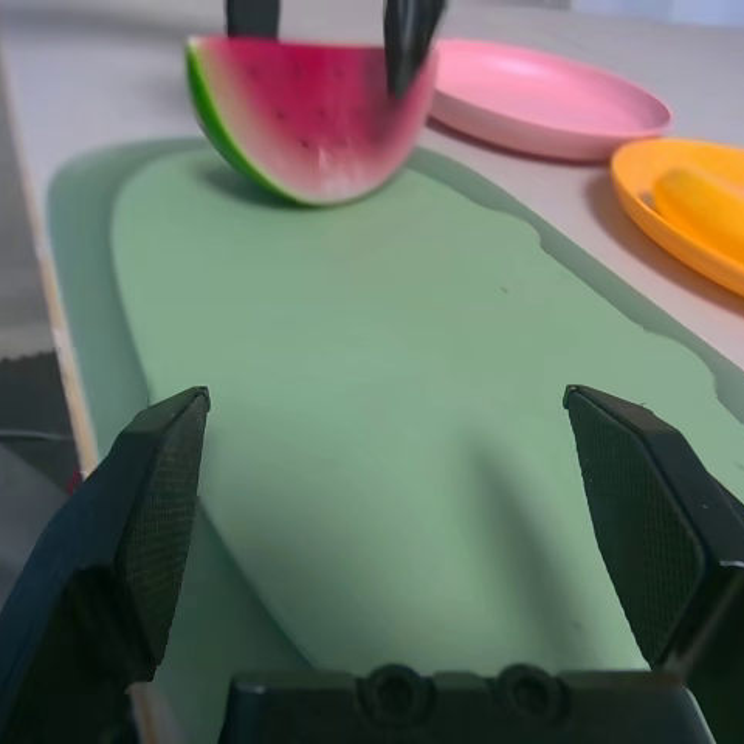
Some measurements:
<question>Depth from the camera, the watermelon wedge as reference: is the pink plate near (523,99) closer or farther?
(a) farther
(b) closer</question>
<answer>a</answer>
<question>Someone wants to drag the pink plate near (523,99) to the watermelon wedge. Do they drag it right or left in the picture?
(a) left
(b) right</question>
<answer>a</answer>
<question>If the fingers spread to 1.1 inches, is the watermelon wedge too wide for them?
(a) No
(b) Yes</question>
<answer>b</answer>
